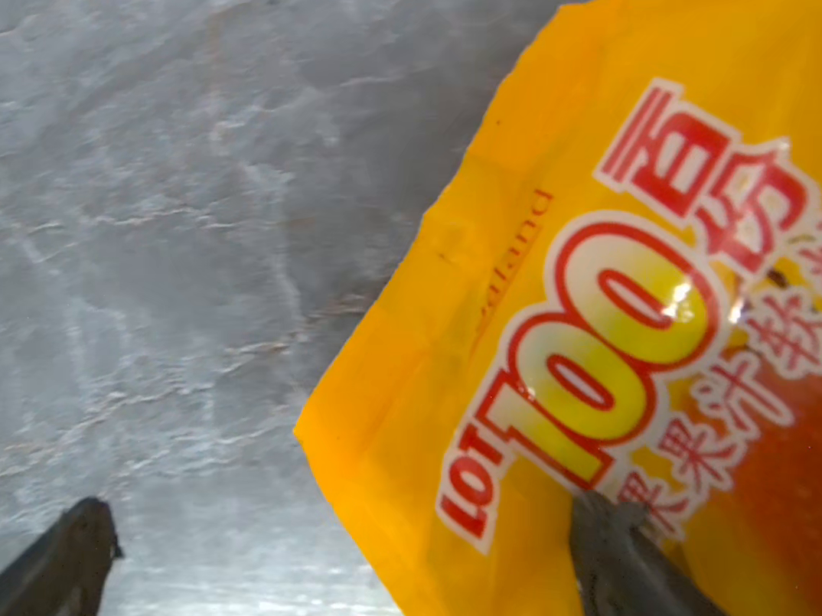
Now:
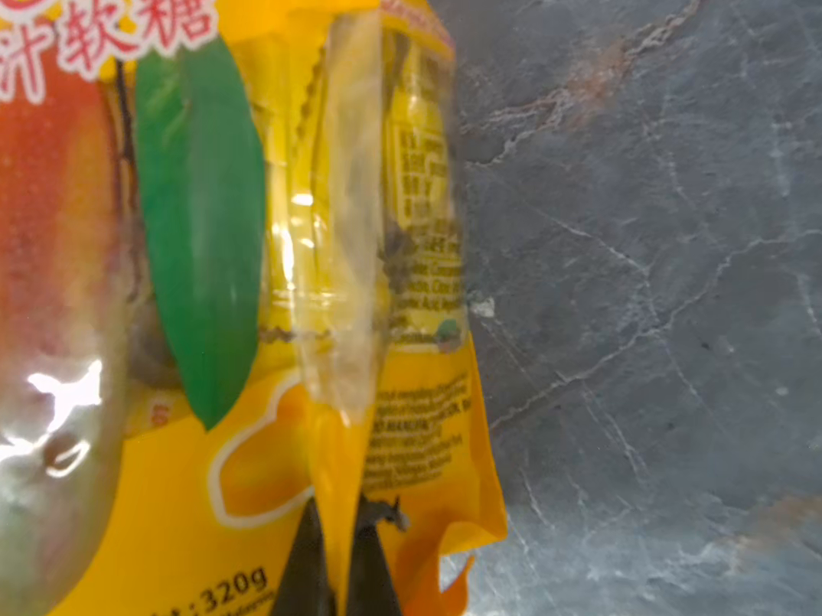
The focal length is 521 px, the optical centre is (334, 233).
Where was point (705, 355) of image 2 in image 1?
hidden
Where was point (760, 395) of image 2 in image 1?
hidden
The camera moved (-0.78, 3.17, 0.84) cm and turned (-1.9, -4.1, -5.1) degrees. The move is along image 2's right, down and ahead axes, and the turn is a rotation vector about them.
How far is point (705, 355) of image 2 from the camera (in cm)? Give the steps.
In image 1: hidden, so can't triangulate
Depth ≈ 11.7 cm
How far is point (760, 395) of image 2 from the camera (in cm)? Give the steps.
In image 1: hidden, so can't triangulate
Depth ≈ 11.4 cm
